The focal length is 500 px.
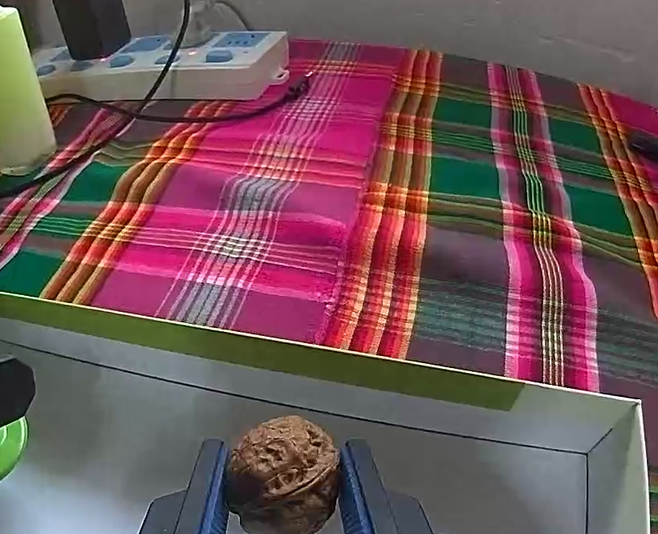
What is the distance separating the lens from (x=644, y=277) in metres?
0.199

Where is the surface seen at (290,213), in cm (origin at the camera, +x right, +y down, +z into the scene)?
(-1.7, -2.4, 22.1)

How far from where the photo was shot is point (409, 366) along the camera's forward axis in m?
0.127

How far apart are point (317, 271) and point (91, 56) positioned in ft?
0.941

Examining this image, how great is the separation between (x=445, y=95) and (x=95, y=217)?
0.233m

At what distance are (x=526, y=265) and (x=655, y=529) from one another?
0.118m

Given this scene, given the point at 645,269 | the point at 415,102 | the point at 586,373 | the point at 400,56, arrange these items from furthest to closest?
the point at 400,56, the point at 415,102, the point at 645,269, the point at 586,373

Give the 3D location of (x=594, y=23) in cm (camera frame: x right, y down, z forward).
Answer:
(25.2, -23.6, 37.7)

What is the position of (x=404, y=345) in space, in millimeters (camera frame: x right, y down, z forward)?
(27, 28, 174)

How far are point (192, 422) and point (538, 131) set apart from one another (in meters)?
0.263

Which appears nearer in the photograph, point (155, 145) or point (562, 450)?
point (562, 450)

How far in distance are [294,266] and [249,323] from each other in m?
0.033

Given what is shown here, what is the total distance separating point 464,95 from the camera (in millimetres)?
318

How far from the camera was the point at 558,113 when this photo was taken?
1.013ft

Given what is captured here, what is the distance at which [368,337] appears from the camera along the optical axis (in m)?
0.177

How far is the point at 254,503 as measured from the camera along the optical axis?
98 millimetres

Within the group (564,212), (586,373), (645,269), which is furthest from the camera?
(564,212)

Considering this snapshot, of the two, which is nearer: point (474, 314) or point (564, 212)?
point (474, 314)

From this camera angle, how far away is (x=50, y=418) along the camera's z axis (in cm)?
15.1

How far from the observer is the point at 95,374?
16.4cm

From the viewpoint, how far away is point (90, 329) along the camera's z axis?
15.1cm

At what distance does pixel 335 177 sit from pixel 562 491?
17.6 cm

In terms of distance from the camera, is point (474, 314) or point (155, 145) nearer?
point (474, 314)
